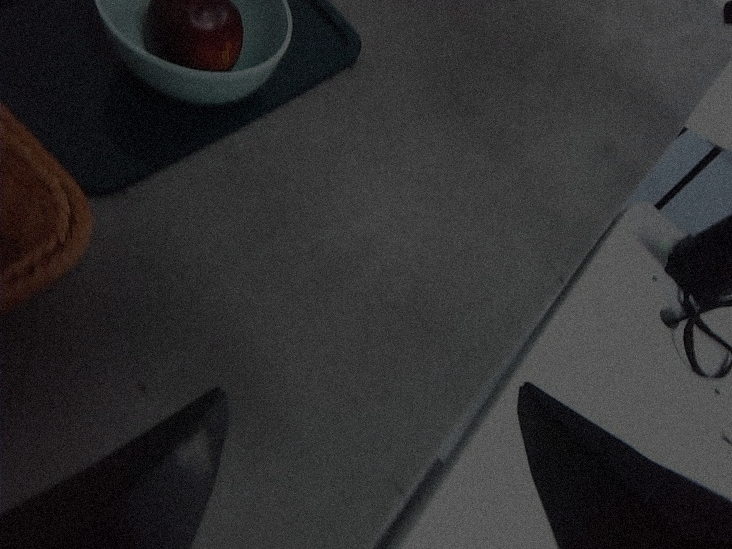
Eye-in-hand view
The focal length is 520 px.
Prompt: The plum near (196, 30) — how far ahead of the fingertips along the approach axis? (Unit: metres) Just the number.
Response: 0.26

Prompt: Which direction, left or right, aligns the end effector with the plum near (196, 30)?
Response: left

